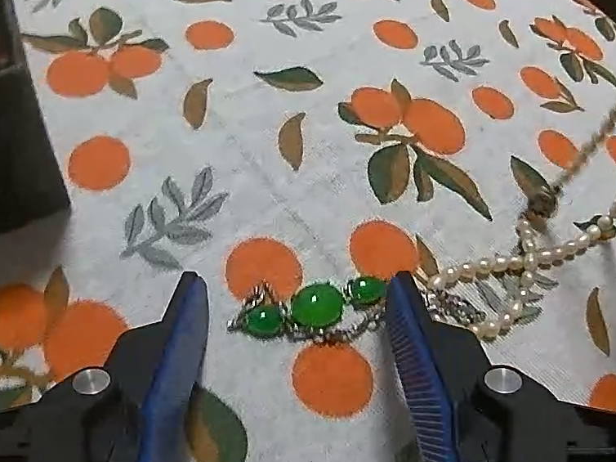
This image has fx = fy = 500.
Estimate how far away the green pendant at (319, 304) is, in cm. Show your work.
True size ≈ 1.5 cm
Endpoints: (290, 312), (343, 299)
Size in pixels = √((343 − 290)² + (312 − 299)²) = 55 px
Distance from the camera = focal length × true size / size in pixels = 500 × 1.5 / 55 = 13.6 cm
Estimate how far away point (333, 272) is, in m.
0.14
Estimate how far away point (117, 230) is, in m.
0.14
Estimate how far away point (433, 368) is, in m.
0.09
